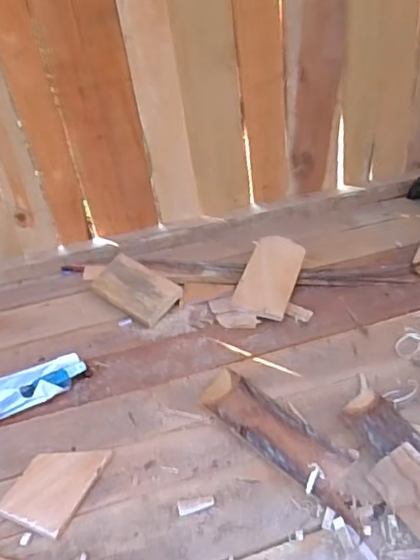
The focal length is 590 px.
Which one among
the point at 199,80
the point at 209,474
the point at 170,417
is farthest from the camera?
the point at 199,80

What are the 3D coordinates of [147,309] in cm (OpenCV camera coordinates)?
(-11.6, 5.4, 107.6)

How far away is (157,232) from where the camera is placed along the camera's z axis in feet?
4.07

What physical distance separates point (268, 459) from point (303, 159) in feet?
2.40

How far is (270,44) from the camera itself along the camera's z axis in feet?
3.77

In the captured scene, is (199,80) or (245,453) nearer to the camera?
(245,453)

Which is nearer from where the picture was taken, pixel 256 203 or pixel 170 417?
pixel 170 417

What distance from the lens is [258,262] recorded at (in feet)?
3.67

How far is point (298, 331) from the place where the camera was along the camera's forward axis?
102.2 centimetres

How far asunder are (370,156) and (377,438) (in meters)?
0.79

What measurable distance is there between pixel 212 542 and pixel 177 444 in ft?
0.53

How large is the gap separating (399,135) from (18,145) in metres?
0.85

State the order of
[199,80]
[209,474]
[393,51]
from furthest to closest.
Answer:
[393,51] > [199,80] > [209,474]

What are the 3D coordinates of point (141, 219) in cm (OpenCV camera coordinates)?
(-15.0, -13.3, 128.6)

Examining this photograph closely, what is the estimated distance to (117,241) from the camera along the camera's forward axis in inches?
47.74

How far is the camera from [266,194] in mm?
1329

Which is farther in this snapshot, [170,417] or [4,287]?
[4,287]

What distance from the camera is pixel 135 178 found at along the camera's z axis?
1182 mm

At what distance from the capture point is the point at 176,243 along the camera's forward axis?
1.25 meters

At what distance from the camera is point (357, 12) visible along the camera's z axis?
118.0 centimetres

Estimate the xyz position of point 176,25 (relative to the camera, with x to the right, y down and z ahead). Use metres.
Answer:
(-0.060, -0.455, 1.063)

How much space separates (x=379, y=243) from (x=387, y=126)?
29.6 centimetres

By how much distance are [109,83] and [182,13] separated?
0.590 ft
